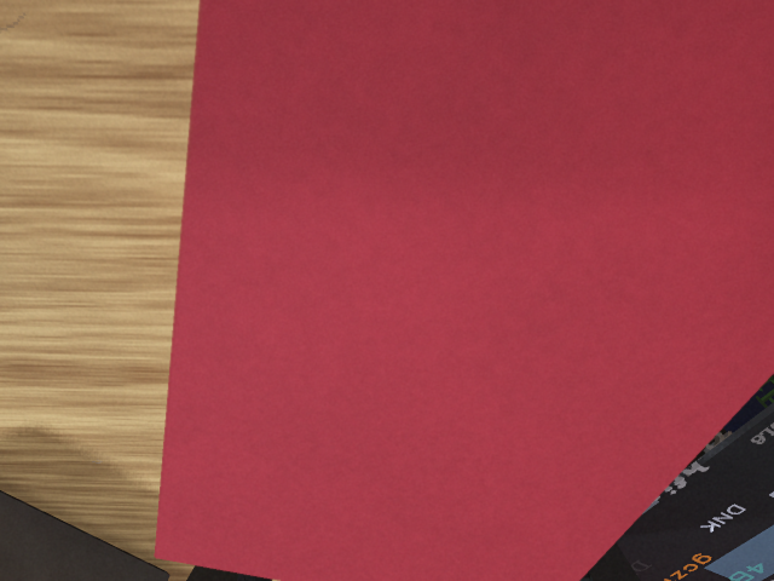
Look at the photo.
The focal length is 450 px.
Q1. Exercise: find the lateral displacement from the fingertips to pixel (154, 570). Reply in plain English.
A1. The left-right offset of pixel (154, 570) with respect to the end effector is 8.5cm left.

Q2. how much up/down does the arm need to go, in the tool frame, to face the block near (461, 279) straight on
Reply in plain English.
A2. Aligning the fingers with the block near (461, 279), as seen in the wrist camera, takes a vertical move of 8.2cm up.

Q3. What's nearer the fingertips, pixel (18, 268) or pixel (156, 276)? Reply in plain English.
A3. Between pixel (156, 276) and pixel (18, 268), the end-of-arm tool is nearest to pixel (156, 276).

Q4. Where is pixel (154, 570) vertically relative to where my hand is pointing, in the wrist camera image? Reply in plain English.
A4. Seen from the wrist camera, pixel (154, 570) sits off the gripper axis vertically, at 6.2cm down.

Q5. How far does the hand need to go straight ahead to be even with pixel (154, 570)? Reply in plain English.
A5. Along the tool axis, pixel (154, 570) sits beyond the tool tip by 1.1cm.

